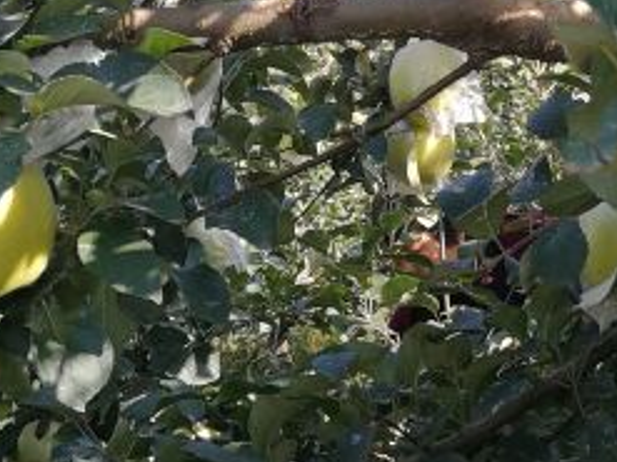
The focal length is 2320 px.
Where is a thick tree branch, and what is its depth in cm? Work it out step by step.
Pixel: (373, 21)
Opposite edges: (113, 26), (593, 21)
Span in the image = √((593 − 113)² + (26 − 21)²) = 480 px
Physical span ≈ 18.3 cm
Distance from the camera = focal length × physical span ÷ span in the image = 2320 × 18.3 ÷ 480 = 88.5 cm
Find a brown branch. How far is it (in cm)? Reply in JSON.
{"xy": [413, 445], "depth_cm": 107.0}
